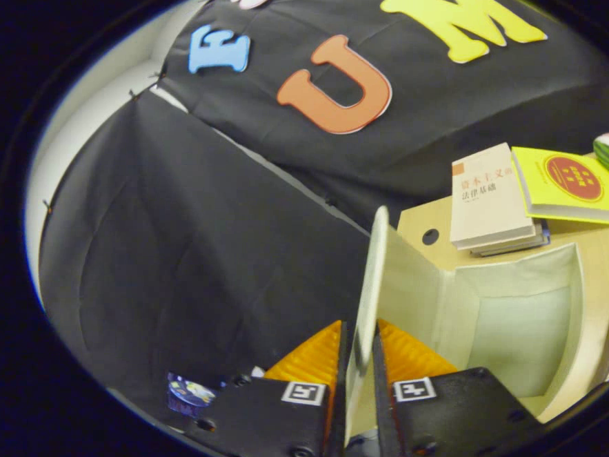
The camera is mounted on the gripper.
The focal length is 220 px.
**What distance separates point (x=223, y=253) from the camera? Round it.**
70cm

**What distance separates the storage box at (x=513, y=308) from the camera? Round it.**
24cm

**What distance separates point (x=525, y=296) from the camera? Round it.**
23cm

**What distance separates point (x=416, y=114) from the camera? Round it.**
47cm

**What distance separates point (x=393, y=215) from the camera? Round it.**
84cm

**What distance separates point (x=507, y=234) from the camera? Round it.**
27cm

